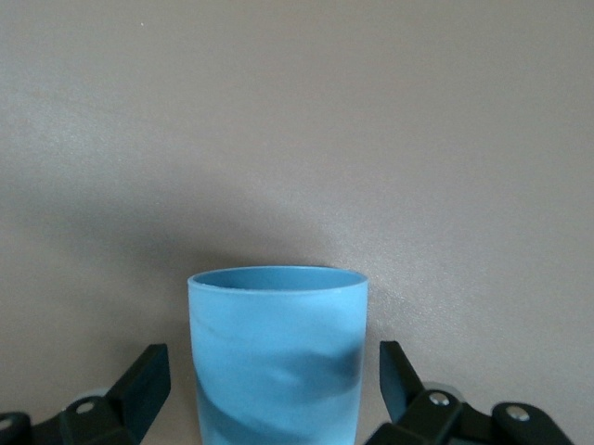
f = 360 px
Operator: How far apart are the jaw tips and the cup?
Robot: 4.2 centimetres
